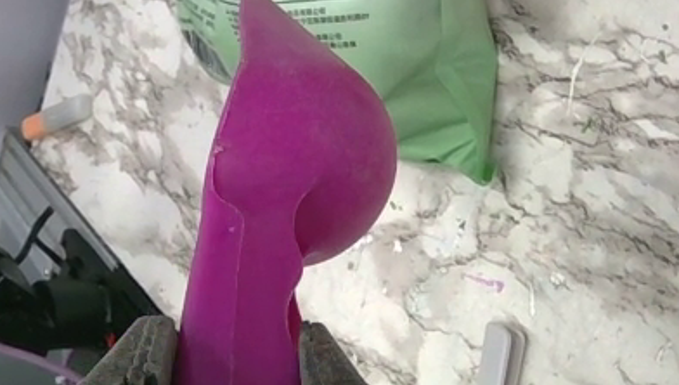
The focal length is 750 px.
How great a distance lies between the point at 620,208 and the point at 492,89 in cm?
9.1

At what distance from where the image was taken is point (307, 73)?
0.592ft

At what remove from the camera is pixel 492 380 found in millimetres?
397

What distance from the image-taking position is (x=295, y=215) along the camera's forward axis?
0.158m

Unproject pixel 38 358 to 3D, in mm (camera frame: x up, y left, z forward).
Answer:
(-141, 257, 613)

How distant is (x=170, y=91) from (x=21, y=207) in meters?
0.300

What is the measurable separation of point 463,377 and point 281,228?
11.59 inches

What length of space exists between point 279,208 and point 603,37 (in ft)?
0.891

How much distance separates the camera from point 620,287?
14.27 inches

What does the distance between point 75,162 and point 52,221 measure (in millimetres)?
72

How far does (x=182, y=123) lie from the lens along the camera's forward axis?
1.992 feet

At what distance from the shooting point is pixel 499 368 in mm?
395

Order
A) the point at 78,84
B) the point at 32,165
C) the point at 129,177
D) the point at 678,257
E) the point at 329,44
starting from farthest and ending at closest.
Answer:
the point at 32,165, the point at 78,84, the point at 129,177, the point at 329,44, the point at 678,257

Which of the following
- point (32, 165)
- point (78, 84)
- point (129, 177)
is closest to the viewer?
point (129, 177)

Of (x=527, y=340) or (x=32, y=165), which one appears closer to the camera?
(x=527, y=340)

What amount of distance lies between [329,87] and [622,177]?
0.229 m

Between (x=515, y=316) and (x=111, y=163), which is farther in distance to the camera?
(x=111, y=163)

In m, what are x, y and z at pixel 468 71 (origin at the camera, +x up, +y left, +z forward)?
(0.061, -0.065, 0.396)

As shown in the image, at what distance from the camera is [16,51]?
80.0 cm

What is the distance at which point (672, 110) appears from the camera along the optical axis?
1.156 ft

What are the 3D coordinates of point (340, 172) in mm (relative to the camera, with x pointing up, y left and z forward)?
(4, 0, 169)

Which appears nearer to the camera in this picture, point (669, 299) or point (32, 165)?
point (669, 299)

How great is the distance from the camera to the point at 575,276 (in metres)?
0.377
